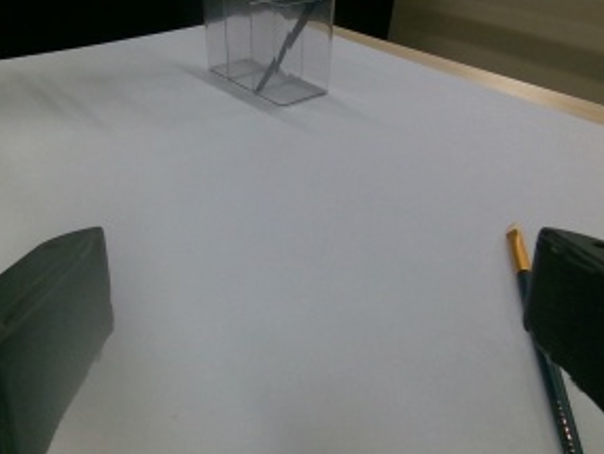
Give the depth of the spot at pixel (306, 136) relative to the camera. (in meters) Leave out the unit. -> 0.358
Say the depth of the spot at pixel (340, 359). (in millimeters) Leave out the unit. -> 195
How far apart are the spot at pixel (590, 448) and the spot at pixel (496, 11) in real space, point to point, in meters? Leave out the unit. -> 1.504
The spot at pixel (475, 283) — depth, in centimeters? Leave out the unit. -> 23.3
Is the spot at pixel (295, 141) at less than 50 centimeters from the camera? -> yes
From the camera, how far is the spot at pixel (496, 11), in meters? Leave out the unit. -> 1.394
